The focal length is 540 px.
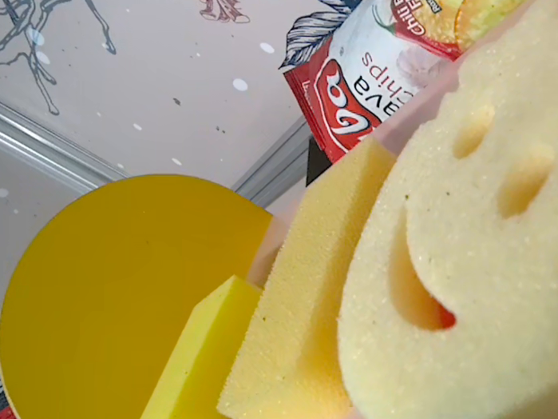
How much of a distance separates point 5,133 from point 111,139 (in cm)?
13.2

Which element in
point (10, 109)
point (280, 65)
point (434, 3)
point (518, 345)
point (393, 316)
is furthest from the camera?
point (10, 109)

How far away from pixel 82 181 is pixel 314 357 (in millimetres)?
694

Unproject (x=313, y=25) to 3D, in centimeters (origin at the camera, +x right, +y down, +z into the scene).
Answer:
(3.2, -15.2, 47.6)

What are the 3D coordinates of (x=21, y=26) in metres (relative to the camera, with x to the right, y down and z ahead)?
(-0.259, -0.185, 0.663)

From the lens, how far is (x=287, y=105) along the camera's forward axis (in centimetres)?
57.9

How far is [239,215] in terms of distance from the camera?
18.26 inches

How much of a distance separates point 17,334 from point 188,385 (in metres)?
0.133

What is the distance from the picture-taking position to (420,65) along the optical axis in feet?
0.960

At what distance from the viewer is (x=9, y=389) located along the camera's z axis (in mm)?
375

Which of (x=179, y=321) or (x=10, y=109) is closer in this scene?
(x=179, y=321)

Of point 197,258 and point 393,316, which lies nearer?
point 393,316

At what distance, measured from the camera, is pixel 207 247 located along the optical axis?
17.57 inches

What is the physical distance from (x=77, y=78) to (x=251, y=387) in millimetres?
562

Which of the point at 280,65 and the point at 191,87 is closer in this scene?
the point at 280,65

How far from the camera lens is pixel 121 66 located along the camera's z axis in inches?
25.52

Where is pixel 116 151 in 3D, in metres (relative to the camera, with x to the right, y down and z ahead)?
(-0.199, -0.075, 0.799)

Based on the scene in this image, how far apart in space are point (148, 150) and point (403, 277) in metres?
0.673

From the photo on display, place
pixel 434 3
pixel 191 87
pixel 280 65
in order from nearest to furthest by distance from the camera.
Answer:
pixel 434 3
pixel 280 65
pixel 191 87

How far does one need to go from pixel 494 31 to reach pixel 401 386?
19.8cm

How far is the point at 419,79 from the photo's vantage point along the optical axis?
30.2 centimetres

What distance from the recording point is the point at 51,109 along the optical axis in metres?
0.778

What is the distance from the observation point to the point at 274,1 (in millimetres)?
475
